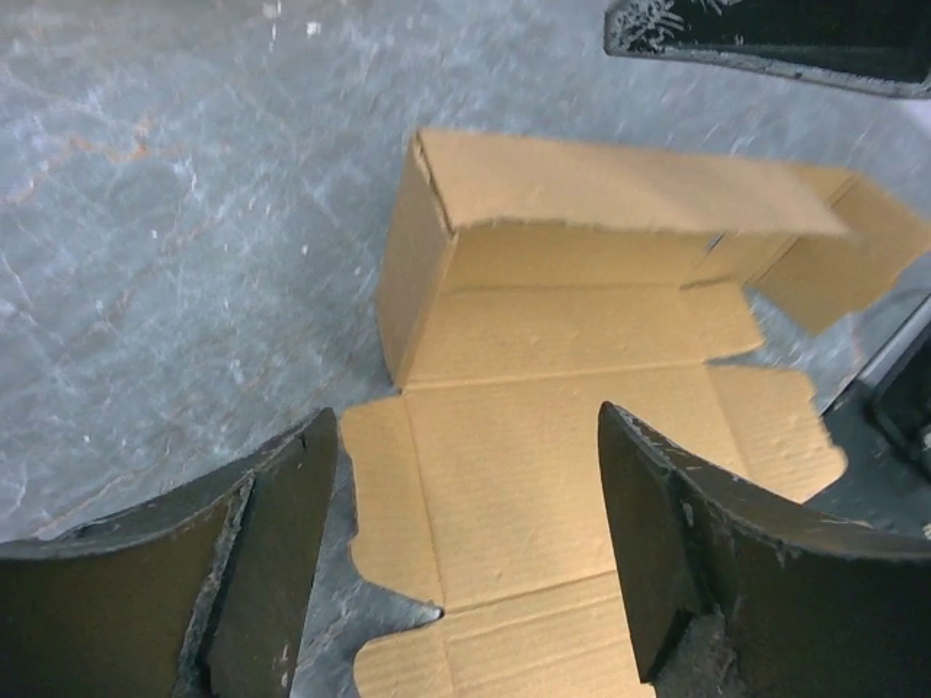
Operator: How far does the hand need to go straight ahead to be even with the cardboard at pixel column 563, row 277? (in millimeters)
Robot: 139 millimetres.
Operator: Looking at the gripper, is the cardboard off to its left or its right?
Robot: Right.
